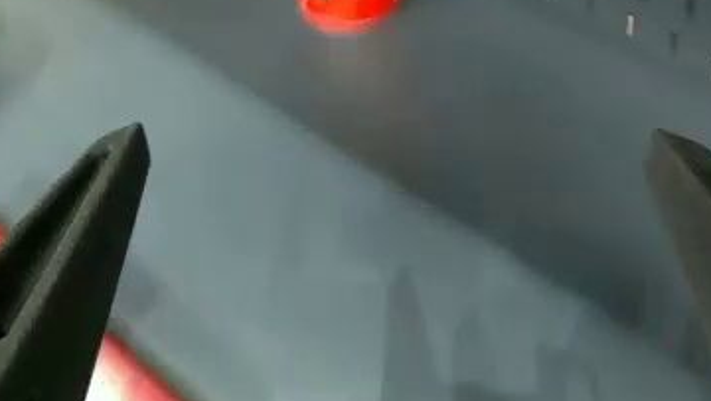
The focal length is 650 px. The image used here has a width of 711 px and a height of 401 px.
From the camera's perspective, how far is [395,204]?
1.130 feet

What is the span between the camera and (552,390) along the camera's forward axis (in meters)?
0.292

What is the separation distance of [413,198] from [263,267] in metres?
0.086

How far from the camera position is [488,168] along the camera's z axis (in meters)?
0.352

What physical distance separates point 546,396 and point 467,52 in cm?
20.3

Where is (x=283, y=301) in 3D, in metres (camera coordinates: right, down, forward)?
(-0.035, 0.049, 0.320)

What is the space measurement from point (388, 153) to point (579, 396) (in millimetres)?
155

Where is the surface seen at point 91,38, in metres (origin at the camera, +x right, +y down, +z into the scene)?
(-0.173, -0.107, 0.420)

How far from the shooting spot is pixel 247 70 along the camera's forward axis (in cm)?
39.8

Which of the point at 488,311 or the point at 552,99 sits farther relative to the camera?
the point at 552,99

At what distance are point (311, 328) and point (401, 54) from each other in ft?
0.584

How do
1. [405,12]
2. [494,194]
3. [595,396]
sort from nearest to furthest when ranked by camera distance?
1. [595,396]
2. [494,194]
3. [405,12]

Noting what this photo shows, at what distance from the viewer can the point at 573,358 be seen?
29.9 centimetres

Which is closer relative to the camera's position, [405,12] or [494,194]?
[494,194]

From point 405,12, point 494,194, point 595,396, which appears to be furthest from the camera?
point 405,12

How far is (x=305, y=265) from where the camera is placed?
1.082 ft

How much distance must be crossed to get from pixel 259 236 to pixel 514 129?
152mm

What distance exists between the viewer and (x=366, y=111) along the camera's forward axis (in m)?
0.376

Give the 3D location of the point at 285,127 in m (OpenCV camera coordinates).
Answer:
(-0.041, -0.043, 0.374)

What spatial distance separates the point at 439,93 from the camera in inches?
14.91

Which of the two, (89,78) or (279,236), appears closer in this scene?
(279,236)

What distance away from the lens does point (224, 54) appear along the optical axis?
1.332ft

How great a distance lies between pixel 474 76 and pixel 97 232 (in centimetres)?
31.6
